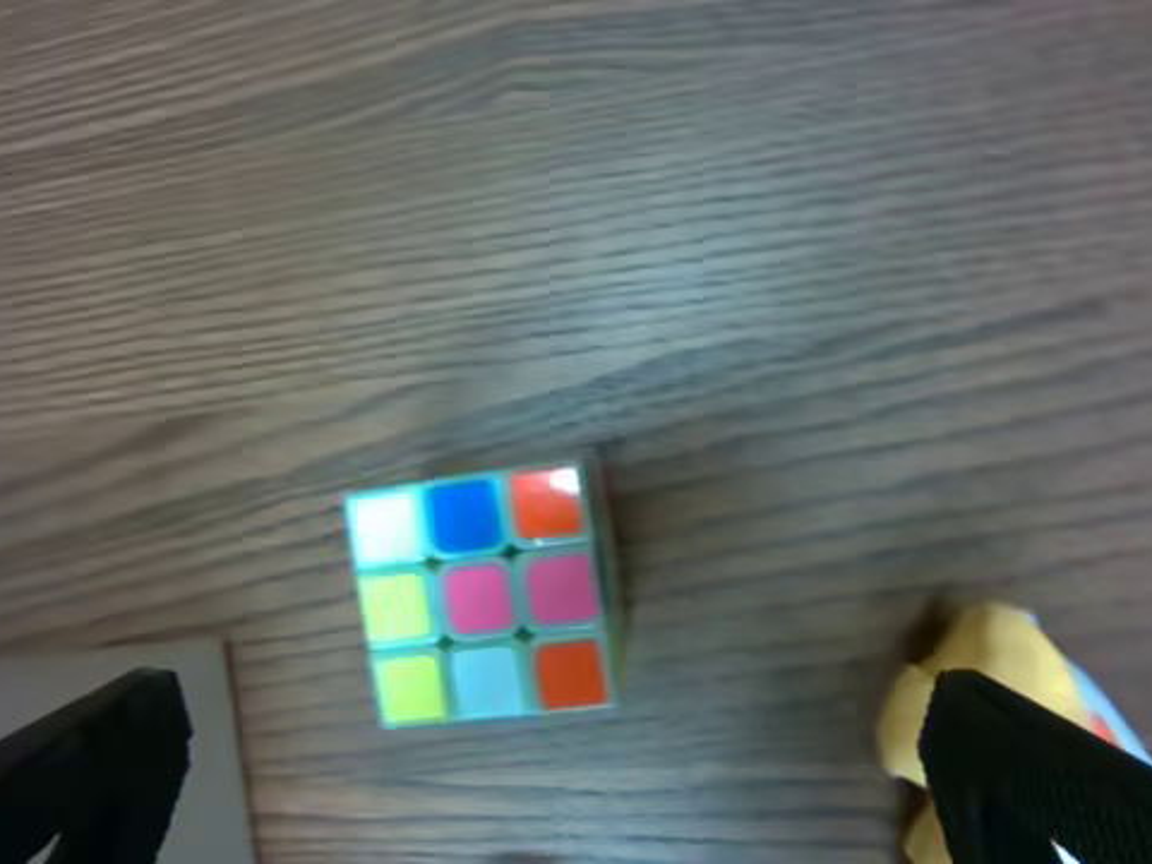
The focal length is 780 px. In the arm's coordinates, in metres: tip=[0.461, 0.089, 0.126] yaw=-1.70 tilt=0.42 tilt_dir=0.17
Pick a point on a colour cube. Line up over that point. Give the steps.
Colour cube: pixel (483, 548)
Spot straight below the gripper: (589, 576)
Offset right in the picture ≈ -0.024 m
Offset up in the picture ≈ 0.005 m
Picture right, in the arm's axes = (cos(yaw), sin(yaw)) = (cos(-1.70), sin(-1.70)) = (-0.129, -0.992)
Picture up, in the arm's axes = (-sin(yaw), cos(yaw)) = (0.992, -0.129)
Move = offset right × picture right + offset up × picture up = -0.024 × (-0.129, -0.992) + 0.005 × (0.992, -0.129) = (0.008, 0.023) m
New position = tip + move = (0.461, 0.089) + (0.008, 0.023) = (0.469, 0.112) m
Length of the move = √(0.008² + 0.023²) = 0.024 m
Lined up to begin with (within 0.02 m)? 0.024 ≥ 0.02, so no
